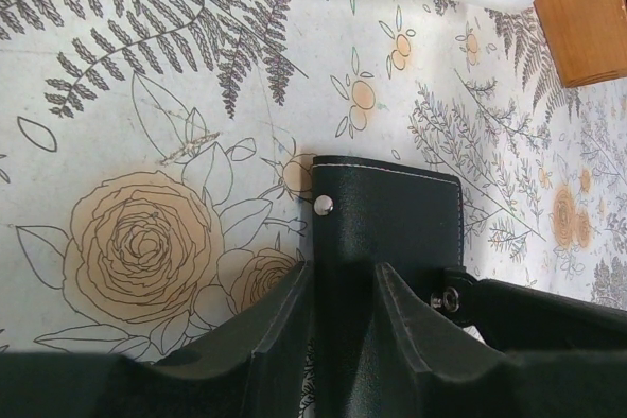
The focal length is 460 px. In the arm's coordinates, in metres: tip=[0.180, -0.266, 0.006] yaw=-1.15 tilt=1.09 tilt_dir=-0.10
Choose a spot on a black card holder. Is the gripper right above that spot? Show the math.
Black card holder: at (388, 221)
Spot straight below the gripper: (342, 272)
Offset right in the picture ≈ 0.020 m
Offset up in the picture ≈ 0.017 m
Picture right, in the arm's axes = (cos(yaw), sin(yaw)) = (cos(-1.15), sin(-1.15)) = (0.408, -0.913)
Picture up, in the arm's axes = (-sin(yaw), cos(yaw)) = (0.913, 0.408)
Move = offset right × picture right + offset up × picture up = 0.020 × (0.408, -0.913) + 0.017 × (0.913, 0.408) = (0.024, -0.011) m
New position = tip + move = (0.180, -0.266) + (0.024, -0.011) = (0.204, -0.277) m
Length of the move = √(0.024² + (-0.011)²) = 0.026 m
Lined up (within 0.02 m)? 0.026 ≥ 0.02, so no
